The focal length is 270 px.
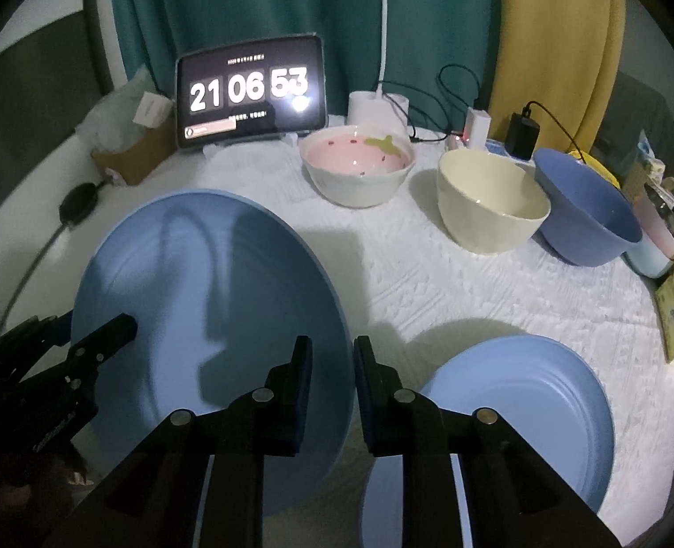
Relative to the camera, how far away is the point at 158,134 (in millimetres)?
328

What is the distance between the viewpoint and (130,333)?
0.452ft

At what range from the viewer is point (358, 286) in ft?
0.725

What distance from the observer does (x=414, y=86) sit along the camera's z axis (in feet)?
1.145

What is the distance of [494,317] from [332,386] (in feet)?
0.510

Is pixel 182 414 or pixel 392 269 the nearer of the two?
pixel 182 414

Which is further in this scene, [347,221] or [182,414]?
[347,221]

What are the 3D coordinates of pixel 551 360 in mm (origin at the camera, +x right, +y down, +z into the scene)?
(157, 64, 147)

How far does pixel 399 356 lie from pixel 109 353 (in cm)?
19.2

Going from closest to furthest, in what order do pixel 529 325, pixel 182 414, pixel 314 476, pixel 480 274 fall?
pixel 182 414 < pixel 314 476 < pixel 529 325 < pixel 480 274

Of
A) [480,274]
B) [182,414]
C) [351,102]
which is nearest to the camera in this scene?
[182,414]

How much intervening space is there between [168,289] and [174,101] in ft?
1.224

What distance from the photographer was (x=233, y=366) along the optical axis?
0.474ft

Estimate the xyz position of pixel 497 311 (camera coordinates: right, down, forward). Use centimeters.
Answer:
(13.7, 3.2, 20.2)

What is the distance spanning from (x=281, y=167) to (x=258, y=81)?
168mm

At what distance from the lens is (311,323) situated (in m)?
0.133

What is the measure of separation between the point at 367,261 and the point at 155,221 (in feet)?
0.562

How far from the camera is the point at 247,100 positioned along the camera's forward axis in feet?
1.132

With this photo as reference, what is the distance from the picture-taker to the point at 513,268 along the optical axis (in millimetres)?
231

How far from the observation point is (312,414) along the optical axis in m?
0.123

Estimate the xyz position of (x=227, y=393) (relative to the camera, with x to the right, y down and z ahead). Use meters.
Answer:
(-0.064, 0.070, 0.140)

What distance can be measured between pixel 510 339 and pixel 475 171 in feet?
0.629

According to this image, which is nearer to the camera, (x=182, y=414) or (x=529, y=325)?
(x=182, y=414)
